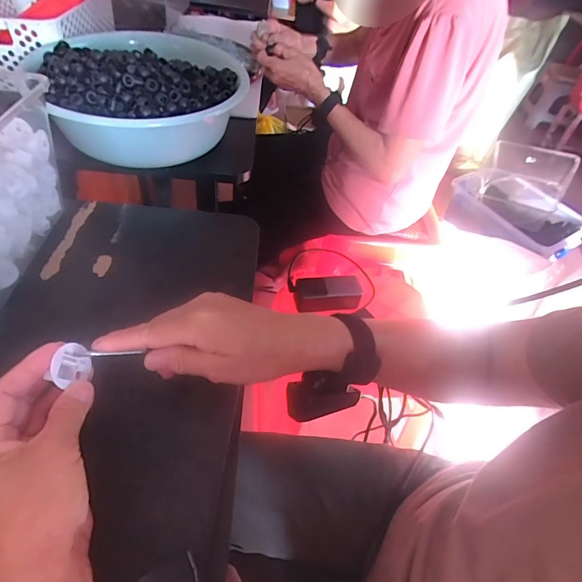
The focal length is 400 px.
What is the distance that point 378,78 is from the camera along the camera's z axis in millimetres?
727

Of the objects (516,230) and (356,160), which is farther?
(516,230)

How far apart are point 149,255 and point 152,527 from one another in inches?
11.40

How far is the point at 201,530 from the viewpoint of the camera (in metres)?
0.273

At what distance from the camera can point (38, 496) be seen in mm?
217

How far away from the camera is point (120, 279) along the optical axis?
1.430 ft

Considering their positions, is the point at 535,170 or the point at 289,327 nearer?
the point at 289,327

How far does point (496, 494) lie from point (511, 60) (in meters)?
2.289

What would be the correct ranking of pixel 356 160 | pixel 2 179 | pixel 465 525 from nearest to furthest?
pixel 465 525 → pixel 2 179 → pixel 356 160

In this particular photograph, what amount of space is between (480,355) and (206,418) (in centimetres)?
25.2

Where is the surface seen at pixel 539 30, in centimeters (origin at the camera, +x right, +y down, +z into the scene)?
(122.2, -128.2, 194.9)

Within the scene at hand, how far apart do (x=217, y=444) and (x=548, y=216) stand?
5.441 feet

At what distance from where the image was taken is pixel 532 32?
1.952m

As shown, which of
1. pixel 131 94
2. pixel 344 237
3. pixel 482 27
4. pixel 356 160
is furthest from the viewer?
pixel 344 237

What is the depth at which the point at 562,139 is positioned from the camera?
91.50 inches

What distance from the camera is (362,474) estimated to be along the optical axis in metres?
0.452

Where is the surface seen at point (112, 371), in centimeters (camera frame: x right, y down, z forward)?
(-15.3, 6.9, 34.0)

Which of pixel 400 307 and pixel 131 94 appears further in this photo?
pixel 400 307

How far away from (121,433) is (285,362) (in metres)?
0.145

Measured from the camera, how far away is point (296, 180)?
37.93 inches

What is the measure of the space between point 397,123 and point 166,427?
613 mm

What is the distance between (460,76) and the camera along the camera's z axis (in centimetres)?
65.6

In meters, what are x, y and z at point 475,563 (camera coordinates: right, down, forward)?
(0.121, 0.179, 0.260)
